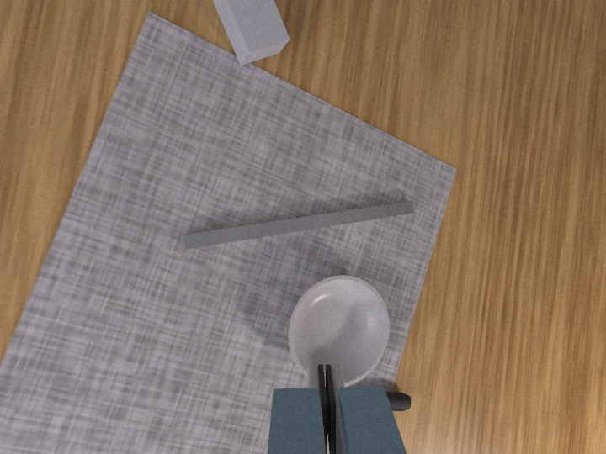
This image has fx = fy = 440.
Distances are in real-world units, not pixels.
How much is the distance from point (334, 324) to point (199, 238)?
Approx. 4.9 inches
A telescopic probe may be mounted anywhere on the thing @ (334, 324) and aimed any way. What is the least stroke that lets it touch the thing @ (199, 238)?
Approx. 1.5 inches
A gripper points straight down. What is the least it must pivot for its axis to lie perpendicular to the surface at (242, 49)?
Approx. 89°
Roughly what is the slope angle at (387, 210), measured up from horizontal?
Approx. 0°
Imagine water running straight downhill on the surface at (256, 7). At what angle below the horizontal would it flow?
Approx. 0°
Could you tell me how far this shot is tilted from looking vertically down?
Approx. 21°
